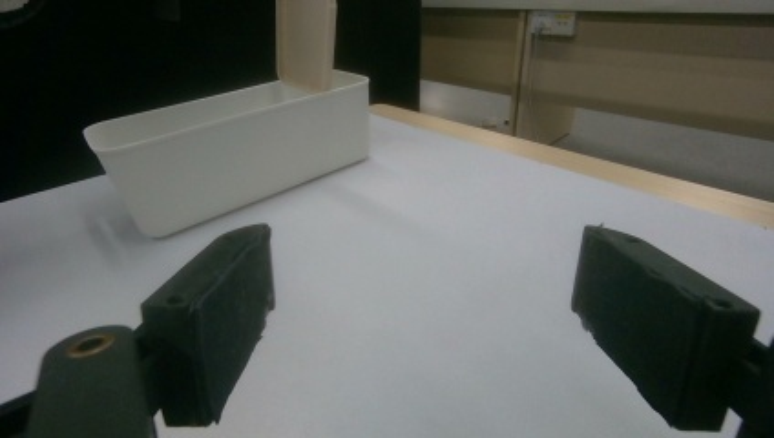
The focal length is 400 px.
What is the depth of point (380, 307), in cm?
27.9
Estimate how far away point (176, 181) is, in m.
0.353
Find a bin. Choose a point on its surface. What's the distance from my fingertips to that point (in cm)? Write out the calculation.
Where the fingertips would meet: pixel (417, 242), depth ≈ 11.2 cm
Bin: pixel (229, 152), depth ≈ 37.2 cm
Forward = object depth − fingertip depth = 37.2 − 11.2 = 26.0 cm
Right of the fingertips ≈ -15.6 cm
Down from the fingertips ≈ -6.9 cm
Straight-line distance = √(forward² + right² + down²) = √(26.0² + (-15.6)² + (-6.9)²) = 31.1 cm
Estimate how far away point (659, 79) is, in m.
1.382
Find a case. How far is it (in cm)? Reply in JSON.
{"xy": [305, 42], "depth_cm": 41.5}
